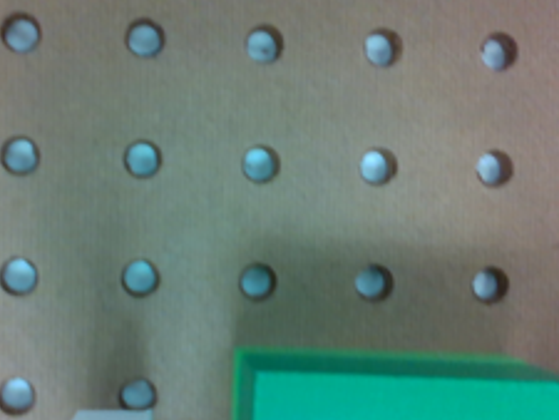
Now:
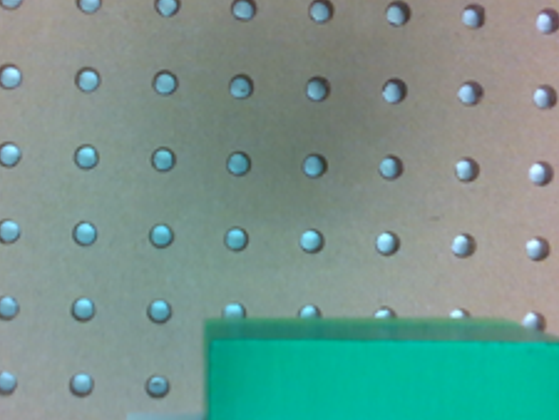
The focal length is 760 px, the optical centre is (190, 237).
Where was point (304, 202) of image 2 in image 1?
[362, 223]
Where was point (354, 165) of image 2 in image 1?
[438, 165]
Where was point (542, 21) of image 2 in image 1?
out of view
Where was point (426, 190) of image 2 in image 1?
[547, 202]
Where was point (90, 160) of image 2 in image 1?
[26, 160]
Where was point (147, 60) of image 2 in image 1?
[115, 1]
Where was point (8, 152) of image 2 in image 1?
out of view
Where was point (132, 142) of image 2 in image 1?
[93, 132]
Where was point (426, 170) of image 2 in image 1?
[547, 172]
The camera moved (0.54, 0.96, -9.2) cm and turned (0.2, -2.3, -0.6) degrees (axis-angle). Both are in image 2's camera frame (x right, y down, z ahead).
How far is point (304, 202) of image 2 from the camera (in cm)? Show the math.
Match in image 1: (362, 223)
Lens distortion: small
Without the rotation = (362, 223) rotated by (-0.2, 2.3, 0.6) degrees = (394, 228)
Parallax in x = 394 - 304 = 90 px
Pixels from centre = 394 - 190 = 204 px
Depth = (focal length * move right - pixels from centre * move ahead) / parallax = (760 * 0.54 - 204 * (-9.2)) / 90 = (410.4 - (-1876.8)) / 90 = 2287.2 / 90 = 25.4 cm
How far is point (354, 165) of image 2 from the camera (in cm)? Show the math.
Match in image 1: (438, 165)
Lens distortion: small
Without the rotation = (438, 165) rotated by (-0.2, 2.3, 0.6) degrees = (473, 169)
Parallax in x = 473 - 354 = 119 px
Pixels from centre = 473 - 190 = 283 px
Depth = (focal length * move right - pixels from centre * move ahead) / parallax = (760 * 0.54 - 283 * (-9.2)) / 119 = (410.4 - (-2603.6)) / 119 = 3014 / 119 = 25.3 cm
